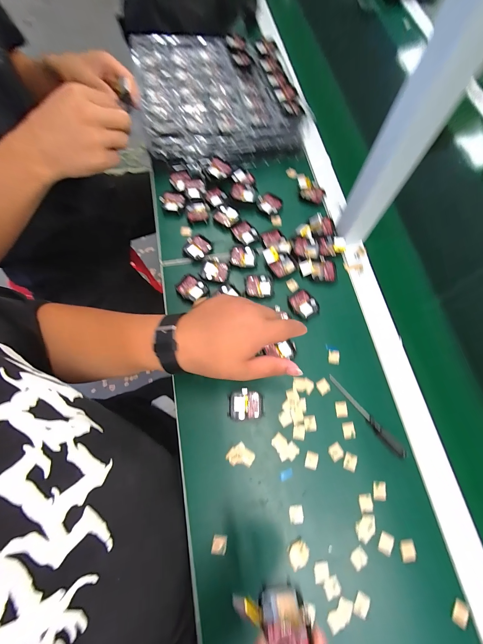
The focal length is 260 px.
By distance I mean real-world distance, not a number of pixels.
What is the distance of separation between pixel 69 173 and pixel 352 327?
446mm

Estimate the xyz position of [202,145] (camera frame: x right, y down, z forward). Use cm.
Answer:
(-6.3, -29.8, 47.1)

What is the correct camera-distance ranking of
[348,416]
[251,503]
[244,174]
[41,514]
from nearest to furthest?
[41,514] → [251,503] → [348,416] → [244,174]

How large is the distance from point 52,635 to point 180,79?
74.4 centimetres

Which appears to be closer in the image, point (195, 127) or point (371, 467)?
point (371, 467)

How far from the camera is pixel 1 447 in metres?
0.17

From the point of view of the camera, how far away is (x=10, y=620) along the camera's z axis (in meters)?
0.14

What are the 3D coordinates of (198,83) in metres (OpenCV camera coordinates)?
(-0.074, -0.428, 0.507)

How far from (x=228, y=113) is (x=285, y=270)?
0.29 meters

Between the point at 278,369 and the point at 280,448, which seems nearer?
the point at 278,369

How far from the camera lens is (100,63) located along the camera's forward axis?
44.4cm

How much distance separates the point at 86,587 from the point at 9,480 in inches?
4.31

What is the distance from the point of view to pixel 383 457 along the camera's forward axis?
0.31 m

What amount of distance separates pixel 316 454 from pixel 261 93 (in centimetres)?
60.9

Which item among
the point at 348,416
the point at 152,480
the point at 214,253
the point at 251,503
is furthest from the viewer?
the point at 214,253

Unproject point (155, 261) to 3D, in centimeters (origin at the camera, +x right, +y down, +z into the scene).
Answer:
(-40.1, -27.8, 128.1)

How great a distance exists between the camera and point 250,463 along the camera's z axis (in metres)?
0.31

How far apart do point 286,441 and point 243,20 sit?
2.937 ft

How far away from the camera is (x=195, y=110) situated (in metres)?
0.48

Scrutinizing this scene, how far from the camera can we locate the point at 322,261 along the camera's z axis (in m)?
0.42

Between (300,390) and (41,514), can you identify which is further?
(300,390)

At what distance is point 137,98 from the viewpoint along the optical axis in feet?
1.46

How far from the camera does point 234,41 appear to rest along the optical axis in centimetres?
53.6
